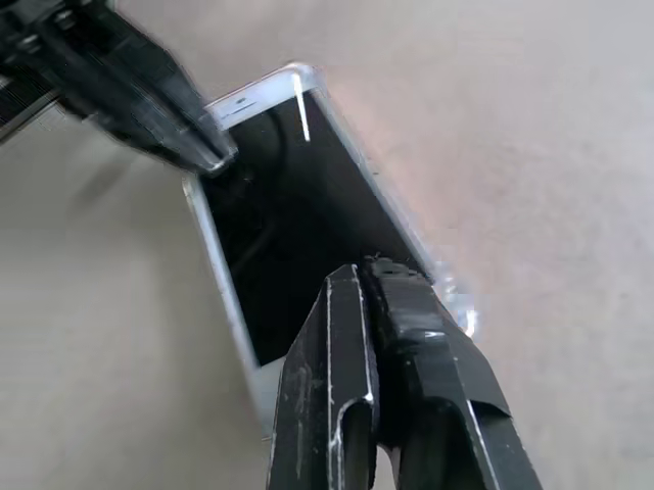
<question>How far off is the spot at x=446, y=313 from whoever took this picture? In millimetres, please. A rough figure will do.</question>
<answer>71 millimetres</answer>
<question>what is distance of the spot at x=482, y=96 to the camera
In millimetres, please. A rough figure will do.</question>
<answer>131 millimetres</answer>
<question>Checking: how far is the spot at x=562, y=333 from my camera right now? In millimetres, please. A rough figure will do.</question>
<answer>96 millimetres</answer>
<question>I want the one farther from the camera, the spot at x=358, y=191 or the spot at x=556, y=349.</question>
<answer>The spot at x=358, y=191</answer>
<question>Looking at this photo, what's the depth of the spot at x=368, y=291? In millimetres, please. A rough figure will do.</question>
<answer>79 millimetres</answer>
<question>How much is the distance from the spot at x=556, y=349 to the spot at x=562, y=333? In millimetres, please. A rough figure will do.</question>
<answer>4 millimetres</answer>
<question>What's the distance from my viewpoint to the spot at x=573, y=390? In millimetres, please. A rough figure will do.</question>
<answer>90 millimetres</answer>
